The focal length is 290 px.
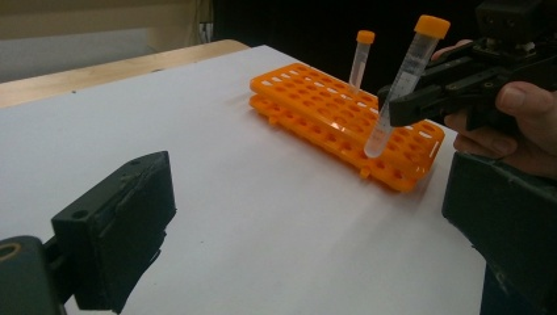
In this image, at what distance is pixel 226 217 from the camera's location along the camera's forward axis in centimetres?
26.4

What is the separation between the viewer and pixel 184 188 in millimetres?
281

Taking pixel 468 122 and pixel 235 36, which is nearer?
pixel 468 122

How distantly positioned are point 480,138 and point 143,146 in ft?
1.11

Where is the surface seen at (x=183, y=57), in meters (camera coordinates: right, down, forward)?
(-0.187, -0.198, 0.559)

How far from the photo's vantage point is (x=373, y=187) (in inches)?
13.15

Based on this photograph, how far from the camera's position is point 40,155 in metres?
0.28

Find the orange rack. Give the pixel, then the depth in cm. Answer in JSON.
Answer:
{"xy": [315, 104], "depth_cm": 36.2}

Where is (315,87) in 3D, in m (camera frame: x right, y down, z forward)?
(0.053, -0.099, 0.401)

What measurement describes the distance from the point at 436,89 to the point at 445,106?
0.01m

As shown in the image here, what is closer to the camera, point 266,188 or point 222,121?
point 266,188

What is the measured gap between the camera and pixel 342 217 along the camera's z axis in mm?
290

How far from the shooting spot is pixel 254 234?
25.6 centimetres

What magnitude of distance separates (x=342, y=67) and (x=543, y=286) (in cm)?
117.0

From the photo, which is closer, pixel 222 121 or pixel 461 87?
pixel 461 87

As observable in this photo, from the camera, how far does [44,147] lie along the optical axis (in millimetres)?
288

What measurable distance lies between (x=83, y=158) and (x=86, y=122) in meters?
0.07

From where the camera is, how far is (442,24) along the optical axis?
194 millimetres
